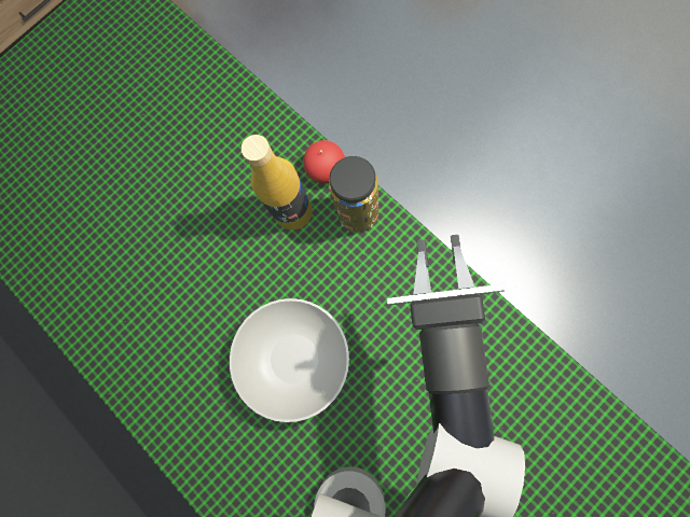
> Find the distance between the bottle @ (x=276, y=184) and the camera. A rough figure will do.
Close to 0.6 m.
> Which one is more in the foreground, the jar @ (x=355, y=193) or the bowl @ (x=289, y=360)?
The jar sits closer.
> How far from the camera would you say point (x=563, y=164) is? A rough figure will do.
I'd say 1.4 m.
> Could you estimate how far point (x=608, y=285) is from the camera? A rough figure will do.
Around 1.3 m.
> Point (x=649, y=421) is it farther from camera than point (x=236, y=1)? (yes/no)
no
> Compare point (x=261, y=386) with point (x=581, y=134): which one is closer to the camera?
Point (x=261, y=386).
